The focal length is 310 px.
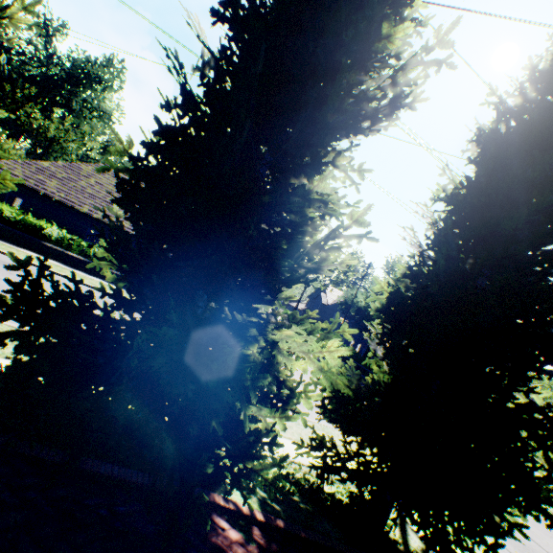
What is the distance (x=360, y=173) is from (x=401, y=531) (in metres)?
8.08

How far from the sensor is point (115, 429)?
3.08 metres

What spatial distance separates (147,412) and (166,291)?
175 cm

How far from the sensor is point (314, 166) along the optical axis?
4.53 meters

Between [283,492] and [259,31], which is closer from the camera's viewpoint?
[283,492]

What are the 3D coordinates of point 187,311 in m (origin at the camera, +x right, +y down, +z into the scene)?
(-1.46, 0.59, 5.01)

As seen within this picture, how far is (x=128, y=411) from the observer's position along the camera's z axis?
3.32 m

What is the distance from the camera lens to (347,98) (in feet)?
11.8

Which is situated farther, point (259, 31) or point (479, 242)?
point (479, 242)

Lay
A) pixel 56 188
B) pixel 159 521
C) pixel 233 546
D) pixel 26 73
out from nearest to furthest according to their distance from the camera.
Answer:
pixel 159 521
pixel 233 546
pixel 56 188
pixel 26 73

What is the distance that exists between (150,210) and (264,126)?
231 centimetres

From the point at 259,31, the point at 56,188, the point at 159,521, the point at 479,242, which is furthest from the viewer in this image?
the point at 56,188

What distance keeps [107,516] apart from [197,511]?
96 centimetres

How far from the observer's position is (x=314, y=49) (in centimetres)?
399

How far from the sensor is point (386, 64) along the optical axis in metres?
5.01

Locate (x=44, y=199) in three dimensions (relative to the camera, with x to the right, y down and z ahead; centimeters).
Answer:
(-1573, -515, 2105)

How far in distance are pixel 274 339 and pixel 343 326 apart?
4.25 feet

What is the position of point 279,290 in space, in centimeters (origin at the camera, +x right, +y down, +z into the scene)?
(4, 22, 447)

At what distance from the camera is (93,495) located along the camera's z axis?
3.17 meters

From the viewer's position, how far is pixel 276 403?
478cm

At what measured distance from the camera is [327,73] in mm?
4065

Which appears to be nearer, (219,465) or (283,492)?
(283,492)

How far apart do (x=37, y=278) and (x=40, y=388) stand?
1393 millimetres
